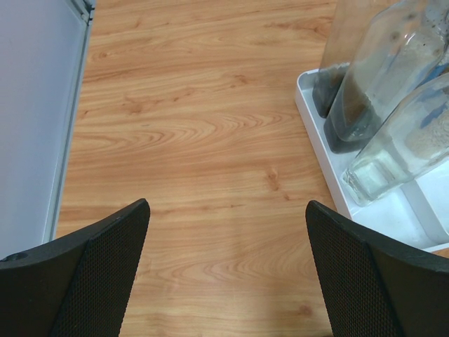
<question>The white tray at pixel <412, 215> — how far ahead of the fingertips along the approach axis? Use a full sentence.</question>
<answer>The fingertips would draw level with the white tray at pixel <412, 215> after a forward move of 4.0 in.</answer>
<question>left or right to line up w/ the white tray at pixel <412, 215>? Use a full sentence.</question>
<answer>Relative to the gripper, the white tray at pixel <412, 215> is on the right.</answer>
